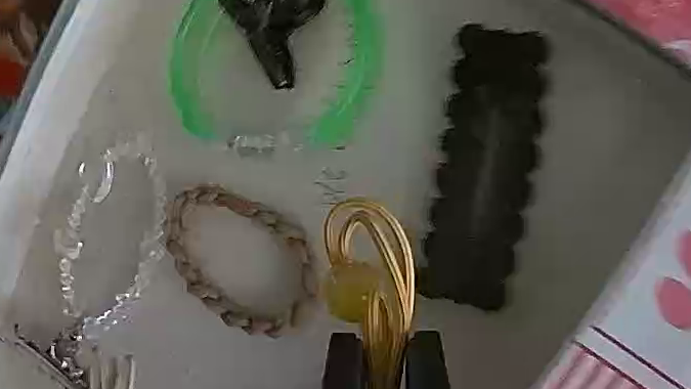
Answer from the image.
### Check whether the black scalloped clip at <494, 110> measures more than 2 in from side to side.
Nope.

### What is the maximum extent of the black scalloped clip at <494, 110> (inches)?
Approximately 3.1 in.

